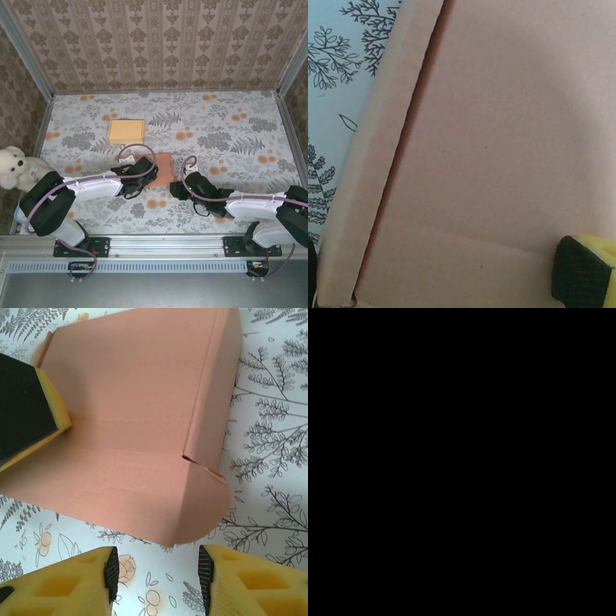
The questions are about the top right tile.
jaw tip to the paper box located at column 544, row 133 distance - 4.4 centimetres
